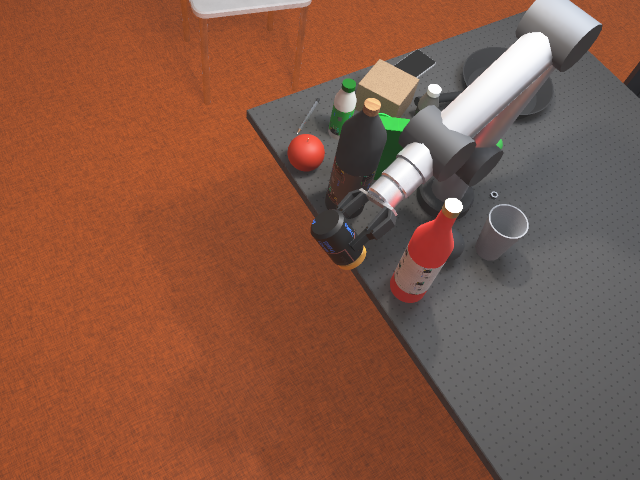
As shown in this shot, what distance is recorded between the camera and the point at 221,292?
2.03 m

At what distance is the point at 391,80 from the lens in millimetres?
1416

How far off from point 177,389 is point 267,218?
698 millimetres

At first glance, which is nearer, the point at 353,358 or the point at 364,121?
the point at 364,121

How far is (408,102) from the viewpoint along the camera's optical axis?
4.793 ft

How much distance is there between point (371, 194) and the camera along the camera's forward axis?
108.7 cm

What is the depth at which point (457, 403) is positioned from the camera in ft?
3.67

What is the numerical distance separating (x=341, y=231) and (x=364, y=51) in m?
1.92

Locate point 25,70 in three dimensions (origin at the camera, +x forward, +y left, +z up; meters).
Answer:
(2.425, 1.201, 0.691)

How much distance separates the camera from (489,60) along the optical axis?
1595 mm

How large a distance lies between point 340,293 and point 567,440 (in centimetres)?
107.1

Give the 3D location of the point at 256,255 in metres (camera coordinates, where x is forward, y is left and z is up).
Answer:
(2.123, 0.227, -0.055)

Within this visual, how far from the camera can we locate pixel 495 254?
1.26 m

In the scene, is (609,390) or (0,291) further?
(0,291)

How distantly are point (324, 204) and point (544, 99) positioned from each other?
0.67 metres

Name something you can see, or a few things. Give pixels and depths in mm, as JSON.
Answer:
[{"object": "cup", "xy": [506, 225], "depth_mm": 1267}]

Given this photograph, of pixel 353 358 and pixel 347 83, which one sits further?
pixel 353 358

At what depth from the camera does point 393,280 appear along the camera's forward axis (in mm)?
1200
